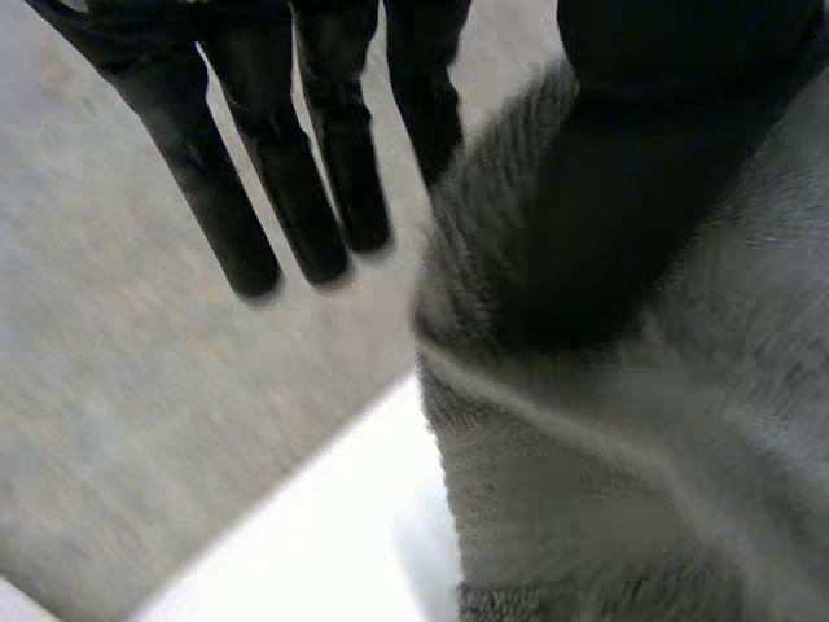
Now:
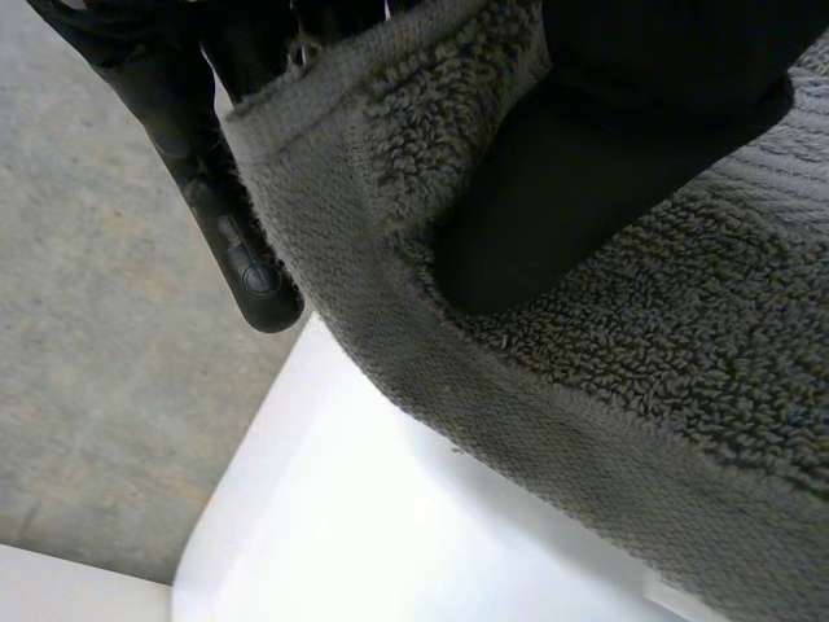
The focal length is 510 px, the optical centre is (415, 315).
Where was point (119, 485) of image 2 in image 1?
[101, 529]
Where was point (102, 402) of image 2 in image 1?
[120, 444]
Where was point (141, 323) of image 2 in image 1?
[186, 383]
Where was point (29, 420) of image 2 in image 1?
[49, 438]
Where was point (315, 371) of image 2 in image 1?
[325, 497]
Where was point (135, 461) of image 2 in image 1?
[124, 511]
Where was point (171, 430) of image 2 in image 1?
[170, 493]
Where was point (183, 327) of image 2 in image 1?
[221, 399]
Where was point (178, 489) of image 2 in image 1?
[152, 552]
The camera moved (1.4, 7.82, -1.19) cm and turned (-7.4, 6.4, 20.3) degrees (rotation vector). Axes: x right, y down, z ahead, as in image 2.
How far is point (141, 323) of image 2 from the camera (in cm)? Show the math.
Same point in image 1: (186, 383)
Lens distortion: small
Corrected for the turn = (186, 383) rotated by (7.4, -6.4, -20.3) degrees = (149, 408)
Shift in y = 408 - 323 = 85 px
Pixels from centre = 408 - 315 = 93 px
Depth = (focal length × move down - pixels from centre × move ahead) / shift = (510 × 7.82 - 93 × (-1.19)) / 85 = (3988.2 - (-110.67)) / 85 = 4098.87 / 85 = 48.2 cm
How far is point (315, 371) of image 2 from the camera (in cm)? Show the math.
Same point in image 1: (325, 497)
Lens distortion: small
Corrected for the turn = (325, 497) rotated by (7.4, -6.4, -20.3) degrees = (328, 459)
Shift in y = 459 - 371 = 88 px
Pixels from centre = 459 - 315 = 144 px
Depth = (focal length × move down - pixels from centre × move ahead) / shift = (510 × 7.82 - 144 × (-1.19)) / 88 = (3988.2 - (-171.36)) / 88 = 4159.56 / 88 = 47.3 cm
